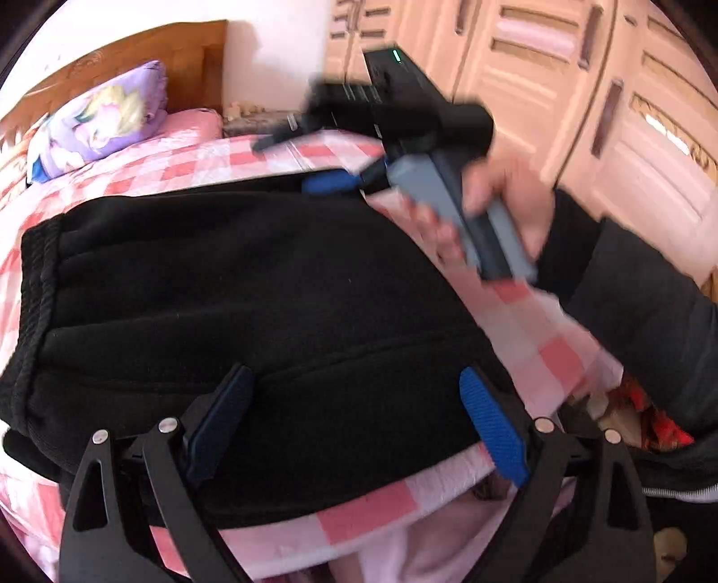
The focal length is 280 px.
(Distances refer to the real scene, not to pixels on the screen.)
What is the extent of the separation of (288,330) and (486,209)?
12.7cm

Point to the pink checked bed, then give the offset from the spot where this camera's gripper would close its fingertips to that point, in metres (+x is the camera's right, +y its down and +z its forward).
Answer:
(189,166), offset (-0.244, -0.222, 0.187)

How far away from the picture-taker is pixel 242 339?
12.0 centimetres

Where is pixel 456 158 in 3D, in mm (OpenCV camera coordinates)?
(57, -79, 137)

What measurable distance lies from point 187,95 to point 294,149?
4.163 ft

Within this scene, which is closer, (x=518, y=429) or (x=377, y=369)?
(x=518, y=429)

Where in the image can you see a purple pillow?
(99, 121)

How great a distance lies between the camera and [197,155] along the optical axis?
1.133ft

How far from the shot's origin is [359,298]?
0.146 meters

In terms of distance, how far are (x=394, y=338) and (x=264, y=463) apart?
84 millimetres

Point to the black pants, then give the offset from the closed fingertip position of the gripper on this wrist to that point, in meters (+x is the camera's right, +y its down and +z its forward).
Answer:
(251, 310), offset (-0.052, -0.027, 0.001)

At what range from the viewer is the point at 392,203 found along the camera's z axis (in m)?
0.303

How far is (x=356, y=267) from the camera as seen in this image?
161mm

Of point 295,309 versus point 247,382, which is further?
point 295,309

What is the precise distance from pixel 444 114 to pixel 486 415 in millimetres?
144

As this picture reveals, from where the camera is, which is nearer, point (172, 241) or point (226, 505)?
point (226, 505)

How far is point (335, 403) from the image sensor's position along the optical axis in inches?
4.36

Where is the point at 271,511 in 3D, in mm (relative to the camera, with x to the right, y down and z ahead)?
(-35, 90, 85)

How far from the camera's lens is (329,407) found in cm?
10.9

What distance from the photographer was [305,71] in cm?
126.0
